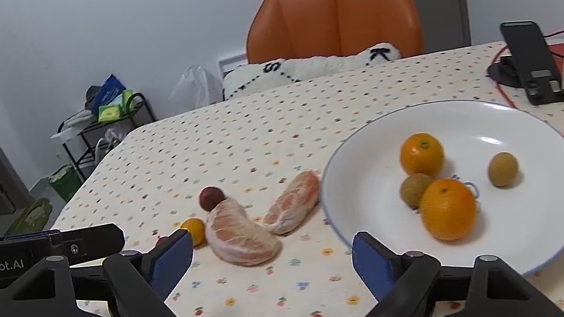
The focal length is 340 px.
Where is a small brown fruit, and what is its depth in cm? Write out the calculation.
Pixel: (415, 185)
Edges: (405, 203), (423, 173)
Span in pixels = √((423 - 405)² + (203 - 173)²) = 35 px
Actual span ≈ 2.6 cm
Depth = focal length × actual span / span in pixels = 340 × 2.6 / 35 = 25.3 cm
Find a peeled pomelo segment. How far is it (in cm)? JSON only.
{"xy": [239, 241], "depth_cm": 26.4}
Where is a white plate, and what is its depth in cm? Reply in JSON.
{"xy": [529, 221], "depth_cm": 19.3}
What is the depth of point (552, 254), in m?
0.14
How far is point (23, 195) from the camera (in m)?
2.27
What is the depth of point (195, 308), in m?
0.24
